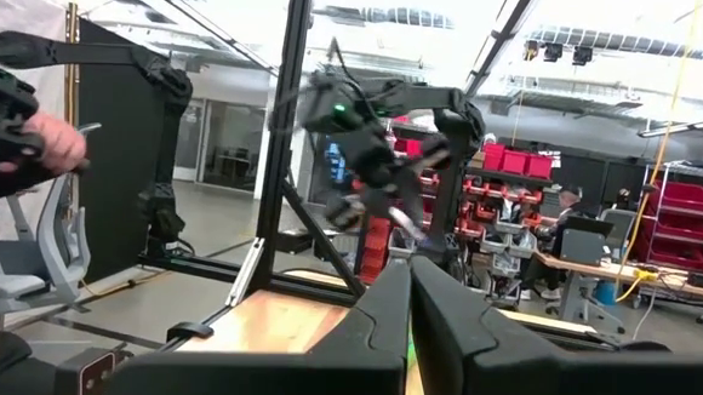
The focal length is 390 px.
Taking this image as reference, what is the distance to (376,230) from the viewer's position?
2.684 meters

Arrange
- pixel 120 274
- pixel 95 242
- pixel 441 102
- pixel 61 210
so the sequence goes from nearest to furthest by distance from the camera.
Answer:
pixel 441 102
pixel 61 210
pixel 95 242
pixel 120 274

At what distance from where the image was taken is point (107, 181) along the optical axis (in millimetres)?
2443

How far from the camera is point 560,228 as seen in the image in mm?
2138

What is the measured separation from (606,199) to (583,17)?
162.2 cm

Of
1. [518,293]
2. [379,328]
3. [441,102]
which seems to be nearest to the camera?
[379,328]

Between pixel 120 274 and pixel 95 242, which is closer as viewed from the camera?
pixel 95 242

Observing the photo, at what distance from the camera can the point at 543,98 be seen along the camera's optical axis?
4240mm

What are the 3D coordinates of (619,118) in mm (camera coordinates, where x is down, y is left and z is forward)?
(-848, -2873, 4083)

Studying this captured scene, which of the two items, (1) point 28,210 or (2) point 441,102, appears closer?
(2) point 441,102

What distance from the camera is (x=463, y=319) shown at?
2.67 inches

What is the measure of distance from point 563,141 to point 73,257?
14.264 feet

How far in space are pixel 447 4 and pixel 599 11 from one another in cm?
122.6

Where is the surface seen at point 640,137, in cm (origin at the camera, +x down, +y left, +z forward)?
(-63.6, -306.7, 403.4)

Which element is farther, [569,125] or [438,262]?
[569,125]

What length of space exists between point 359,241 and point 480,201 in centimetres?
91.4

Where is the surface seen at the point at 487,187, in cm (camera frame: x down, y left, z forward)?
(-5.6, -75.8, 215.4)

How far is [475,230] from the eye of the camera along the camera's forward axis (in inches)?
86.26

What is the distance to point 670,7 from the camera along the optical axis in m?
2.957

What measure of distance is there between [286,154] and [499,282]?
70.75 inches

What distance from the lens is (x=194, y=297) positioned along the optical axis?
272.5 centimetres

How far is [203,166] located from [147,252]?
4.183m

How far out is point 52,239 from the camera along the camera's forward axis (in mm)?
1468
